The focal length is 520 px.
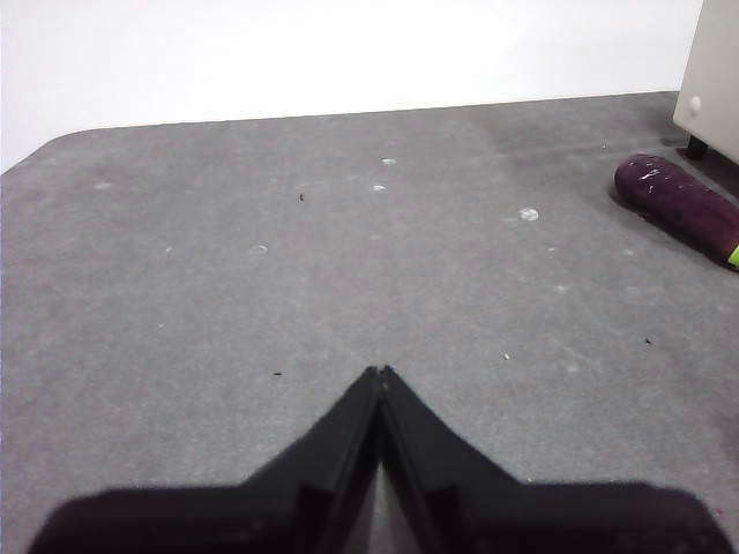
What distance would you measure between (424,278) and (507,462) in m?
0.161

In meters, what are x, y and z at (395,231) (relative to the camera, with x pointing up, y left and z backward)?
(0.040, -0.015, -0.443)

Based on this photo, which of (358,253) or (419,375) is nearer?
(419,375)

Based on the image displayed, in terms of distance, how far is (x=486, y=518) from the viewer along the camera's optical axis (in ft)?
0.172

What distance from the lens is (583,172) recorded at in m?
0.527

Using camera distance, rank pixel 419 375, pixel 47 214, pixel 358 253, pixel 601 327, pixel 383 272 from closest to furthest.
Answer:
pixel 419 375
pixel 601 327
pixel 383 272
pixel 358 253
pixel 47 214

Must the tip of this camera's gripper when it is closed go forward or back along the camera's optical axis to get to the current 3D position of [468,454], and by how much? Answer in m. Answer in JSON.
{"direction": "back", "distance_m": 0.036}

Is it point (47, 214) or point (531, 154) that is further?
point (531, 154)

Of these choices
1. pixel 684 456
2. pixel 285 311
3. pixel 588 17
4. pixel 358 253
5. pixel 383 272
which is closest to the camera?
pixel 684 456

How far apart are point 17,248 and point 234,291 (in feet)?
0.700

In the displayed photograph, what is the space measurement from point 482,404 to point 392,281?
5.06 inches

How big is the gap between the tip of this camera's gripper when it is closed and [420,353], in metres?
0.194

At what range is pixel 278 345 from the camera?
0.326m

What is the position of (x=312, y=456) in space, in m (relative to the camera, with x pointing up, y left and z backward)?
(-0.029, 0.011, -0.086)

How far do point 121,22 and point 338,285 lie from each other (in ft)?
1.711

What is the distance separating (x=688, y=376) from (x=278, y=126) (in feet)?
1.869

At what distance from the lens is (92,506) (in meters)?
0.055

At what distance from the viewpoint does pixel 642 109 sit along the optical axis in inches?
27.07

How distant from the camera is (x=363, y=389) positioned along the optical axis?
114 millimetres

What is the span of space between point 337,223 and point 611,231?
0.744ft

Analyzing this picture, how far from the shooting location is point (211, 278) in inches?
15.46

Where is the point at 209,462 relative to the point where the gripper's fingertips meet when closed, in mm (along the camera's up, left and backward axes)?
(-60, 83, -133)

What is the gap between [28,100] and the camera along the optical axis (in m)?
0.699

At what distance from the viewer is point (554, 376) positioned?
29.4cm

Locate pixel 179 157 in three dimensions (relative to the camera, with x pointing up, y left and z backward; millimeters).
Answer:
(141, 232, -615)

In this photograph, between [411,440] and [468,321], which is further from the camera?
[468,321]

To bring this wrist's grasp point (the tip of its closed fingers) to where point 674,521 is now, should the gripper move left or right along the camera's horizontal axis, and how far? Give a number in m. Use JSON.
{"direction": "right", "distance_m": 0.028}
